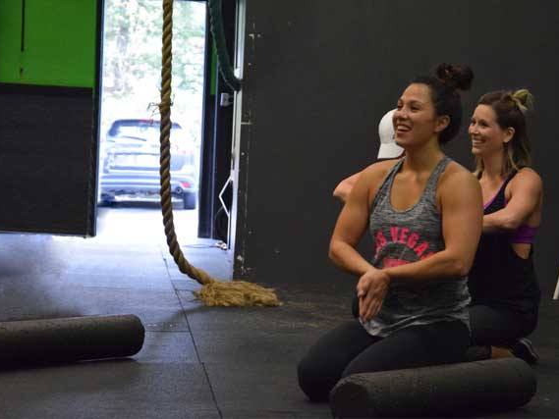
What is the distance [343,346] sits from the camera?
13.5 ft

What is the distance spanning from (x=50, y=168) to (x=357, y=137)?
4.68 metres

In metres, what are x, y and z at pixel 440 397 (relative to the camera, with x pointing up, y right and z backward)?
(-0.46, 0.39, -3.72)

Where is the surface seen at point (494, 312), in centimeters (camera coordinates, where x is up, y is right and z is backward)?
(-33, 69, -484)

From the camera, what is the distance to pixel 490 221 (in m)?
4.93

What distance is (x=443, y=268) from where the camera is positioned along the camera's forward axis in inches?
148

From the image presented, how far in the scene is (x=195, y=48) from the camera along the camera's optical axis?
17479mm

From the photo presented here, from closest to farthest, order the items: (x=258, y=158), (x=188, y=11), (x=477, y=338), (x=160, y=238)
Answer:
(x=477, y=338)
(x=258, y=158)
(x=160, y=238)
(x=188, y=11)

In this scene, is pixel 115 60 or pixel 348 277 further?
pixel 115 60

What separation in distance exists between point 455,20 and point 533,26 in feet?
1.43

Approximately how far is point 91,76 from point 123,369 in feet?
25.9

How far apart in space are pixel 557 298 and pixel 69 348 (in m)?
4.23

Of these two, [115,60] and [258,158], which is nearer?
[258,158]

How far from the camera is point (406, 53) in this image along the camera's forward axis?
8292 mm

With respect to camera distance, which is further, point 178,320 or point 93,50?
point 93,50

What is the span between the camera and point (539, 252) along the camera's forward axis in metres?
8.44

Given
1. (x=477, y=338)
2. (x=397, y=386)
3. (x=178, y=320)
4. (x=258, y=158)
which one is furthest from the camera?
(x=258, y=158)

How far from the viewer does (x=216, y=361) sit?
5.00m

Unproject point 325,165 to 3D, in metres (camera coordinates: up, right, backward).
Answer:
(0.24, 0.25, -8.28)

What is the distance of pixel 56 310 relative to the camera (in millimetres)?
6362

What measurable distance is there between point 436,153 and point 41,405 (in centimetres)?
122

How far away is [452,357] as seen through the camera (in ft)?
13.0

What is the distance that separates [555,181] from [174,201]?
1002 cm
